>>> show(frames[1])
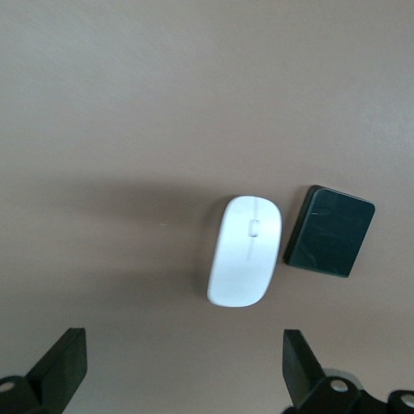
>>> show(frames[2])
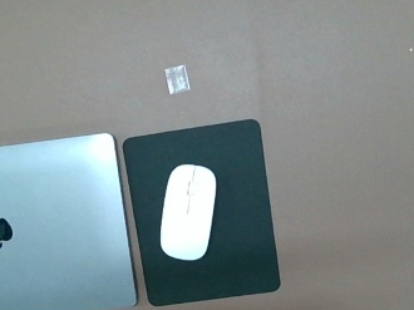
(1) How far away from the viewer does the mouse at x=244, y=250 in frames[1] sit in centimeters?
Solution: 31.2 cm
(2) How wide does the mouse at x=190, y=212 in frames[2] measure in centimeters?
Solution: 5.8 cm
